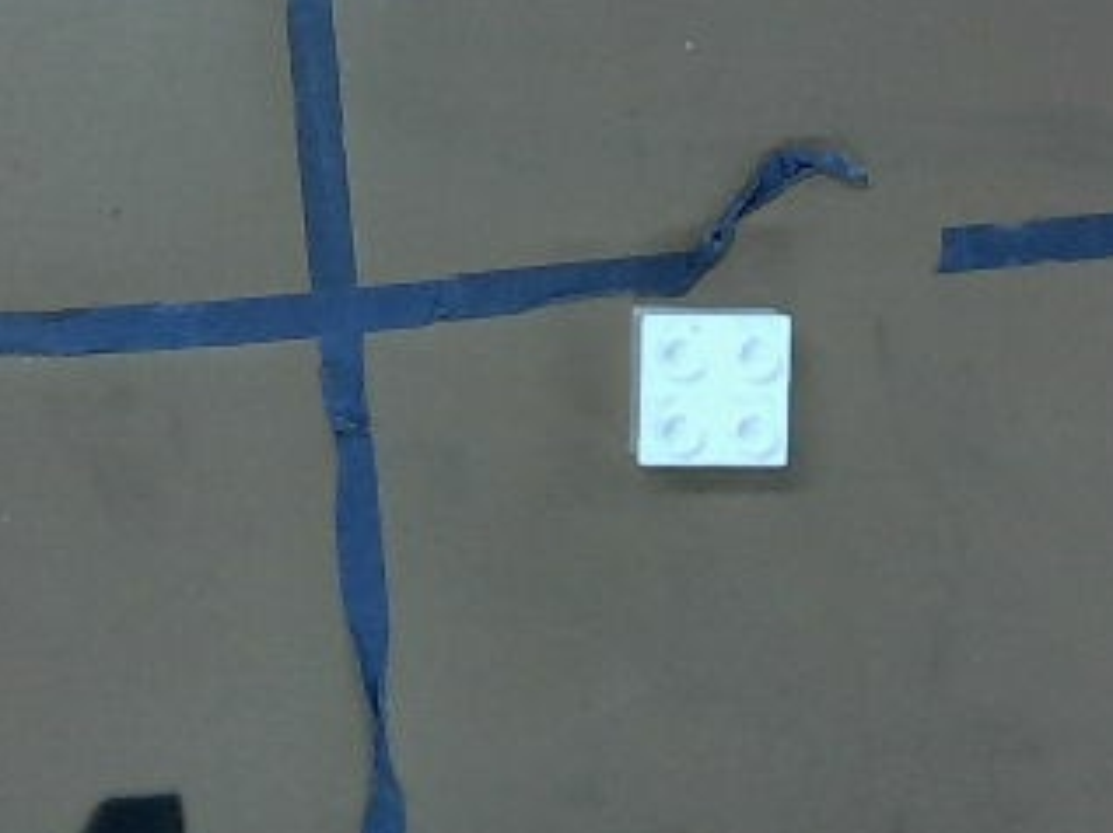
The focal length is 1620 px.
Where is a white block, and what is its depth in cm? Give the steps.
Location: (712, 372)
Opposite edges: (712, 309), (712, 467)
Size in the image = 467 − 309 = 158 px
Real size ≈ 3.4 cm
Distance = focal length × real size / size in the image = 1620 × 3.4 / 158 = 34.9 cm
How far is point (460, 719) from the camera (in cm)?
35.8
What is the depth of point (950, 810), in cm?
36.6
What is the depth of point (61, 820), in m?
0.352
